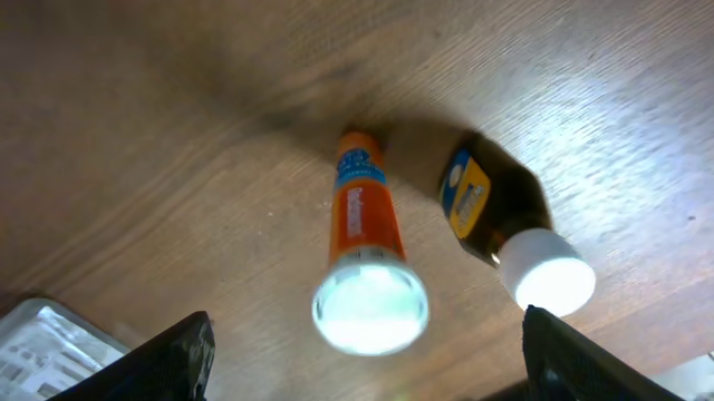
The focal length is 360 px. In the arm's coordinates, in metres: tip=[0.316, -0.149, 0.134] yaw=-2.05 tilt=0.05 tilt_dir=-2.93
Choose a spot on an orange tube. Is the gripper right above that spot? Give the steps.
Orange tube: at (359, 217)
Going straight down, the gripper lands at: (352, 307)
Gap right in the picture: about 0.002 m
Gap up in the picture: about 0.011 m
Picture right, in the arm's axes = (cos(yaw), sin(yaw)) = (cos(-2.05), sin(-2.05)) = (-0.461, -0.887)
Picture up, in the arm's axes = (-sin(yaw), cos(yaw)) = (0.887, -0.461)
Move = gap right * picture right + gap up * picture up = 0.002 * (-0.461, -0.887) + 0.011 * (0.887, -0.461) = (0.009, -0.007) m
New position = tip + move = (0.316, -0.149) + (0.009, -0.007) = (0.325, -0.156) m
Length of the move = sqrt(0.009^2 + (-0.007)^2) = 0.011 m
Lined up (within 0.02 m)? 0.011 < 0.02, so yes
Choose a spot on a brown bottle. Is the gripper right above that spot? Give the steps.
Brown bottle: at (497, 212)
Going straight down, the gripper lands at: (352, 307)
Gap right in the picture: about 0.064 m
Gap up in the picture: about -0.003 m
Picture right, in the arm's axes = (cos(yaw), sin(yaw)) = (cos(-2.05), sin(-2.05)) = (-0.461, -0.887)
Picture up, in the arm's axes = (-sin(yaw), cos(yaw)) = (0.887, -0.461)
Move = gap right * picture right + gap up * picture up = 0.064 * (-0.461, -0.887) + (-0.003) * (0.887, -0.461) = (-0.032, -0.055) m
New position = tip + move = (0.316, -0.149) + (-0.032, -0.055) = (0.284, -0.204) m
Length of the move = sqrt((-0.032)^2 + (-0.055)^2) = 0.064 m
Lined up (within 0.02 m)? 0.064 >= 0.02, so no
